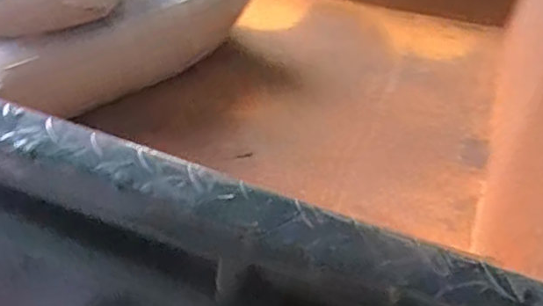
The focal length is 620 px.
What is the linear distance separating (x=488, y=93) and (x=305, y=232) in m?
1.071

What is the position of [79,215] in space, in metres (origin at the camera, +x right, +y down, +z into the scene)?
(-0.163, 0.053, 0.511)

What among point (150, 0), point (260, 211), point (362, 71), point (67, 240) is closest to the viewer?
point (260, 211)

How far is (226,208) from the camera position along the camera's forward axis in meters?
0.427

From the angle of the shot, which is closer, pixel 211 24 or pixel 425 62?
pixel 211 24

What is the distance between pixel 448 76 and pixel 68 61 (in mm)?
838

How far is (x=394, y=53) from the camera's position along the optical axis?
1.576 meters

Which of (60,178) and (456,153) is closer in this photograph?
(60,178)

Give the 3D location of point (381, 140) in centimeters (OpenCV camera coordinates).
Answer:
(21.2, -2.3, 125.9)

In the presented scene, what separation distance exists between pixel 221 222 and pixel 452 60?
1.210 meters

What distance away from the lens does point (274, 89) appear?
1.348 m

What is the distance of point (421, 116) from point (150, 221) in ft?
3.209

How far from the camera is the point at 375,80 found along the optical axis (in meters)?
1.439

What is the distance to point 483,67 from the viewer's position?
57.74 inches

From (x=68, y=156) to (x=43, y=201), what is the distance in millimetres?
76

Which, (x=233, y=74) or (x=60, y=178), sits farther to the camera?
(x=233, y=74)

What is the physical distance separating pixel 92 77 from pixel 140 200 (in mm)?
817

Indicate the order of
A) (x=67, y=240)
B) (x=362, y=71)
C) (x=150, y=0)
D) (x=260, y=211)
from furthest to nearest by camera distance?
1. (x=362, y=71)
2. (x=150, y=0)
3. (x=67, y=240)
4. (x=260, y=211)

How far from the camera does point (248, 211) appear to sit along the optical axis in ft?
1.400

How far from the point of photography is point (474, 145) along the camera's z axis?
4.096ft

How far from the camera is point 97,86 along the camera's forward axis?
120.6cm

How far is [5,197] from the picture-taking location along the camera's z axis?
53.8 centimetres

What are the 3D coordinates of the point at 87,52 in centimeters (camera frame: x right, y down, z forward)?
(-35.9, -19.6, 118.9)
